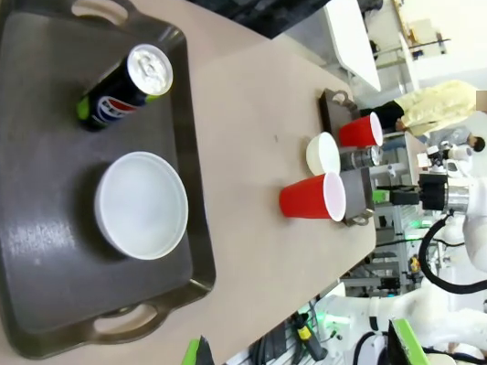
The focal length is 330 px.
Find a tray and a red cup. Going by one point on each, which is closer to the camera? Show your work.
Tray: pixel (61, 279), depth ~ 29.2 cm
Red cup: pixel (317, 197), depth ~ 62.0 cm
Compare the depths: 29.2 < 62.0
Closer: tray
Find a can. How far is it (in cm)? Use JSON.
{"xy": [141, 78], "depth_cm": 26.8}
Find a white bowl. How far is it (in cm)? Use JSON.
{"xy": [141, 197], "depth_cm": 37.3}
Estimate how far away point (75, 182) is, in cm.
31.9
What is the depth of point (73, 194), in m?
0.316
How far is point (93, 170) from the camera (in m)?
0.341
